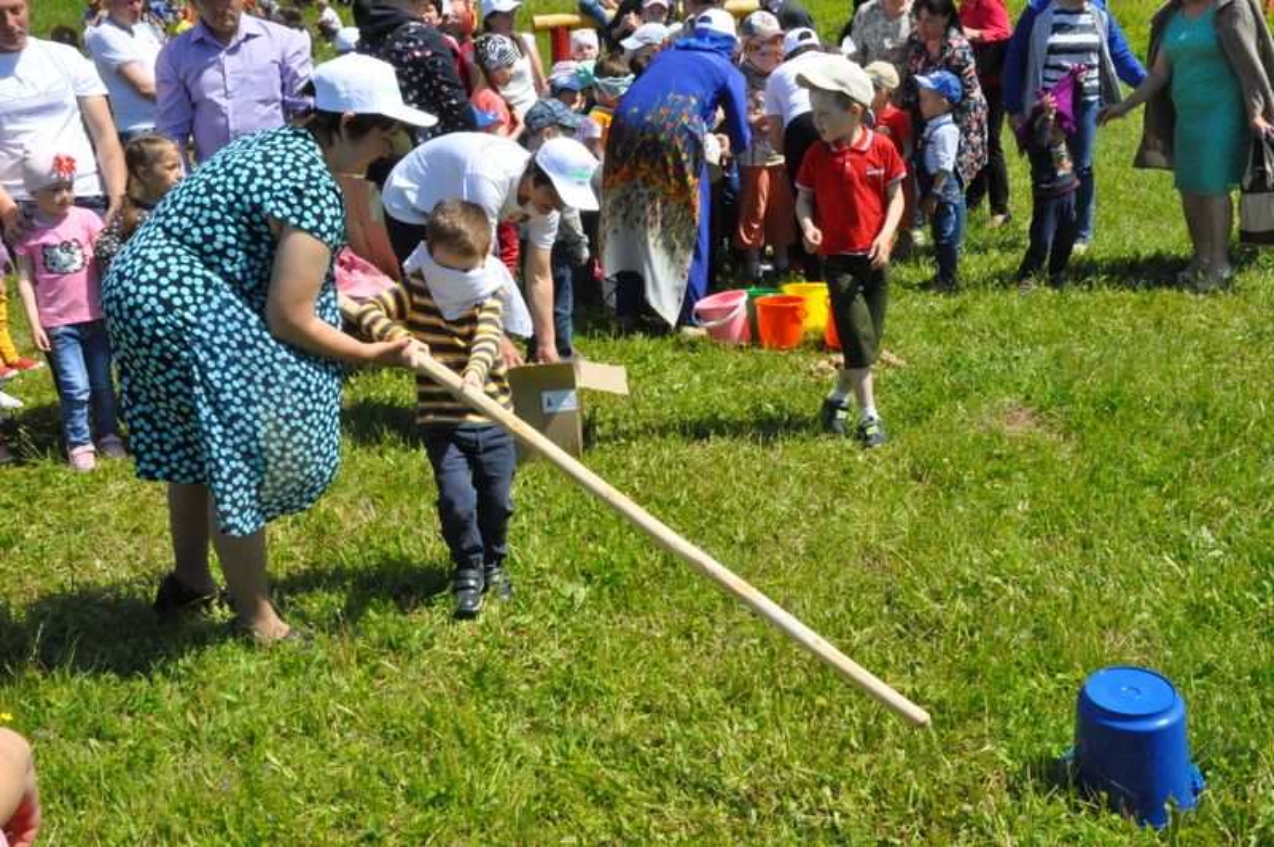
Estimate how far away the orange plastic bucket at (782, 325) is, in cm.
732.4
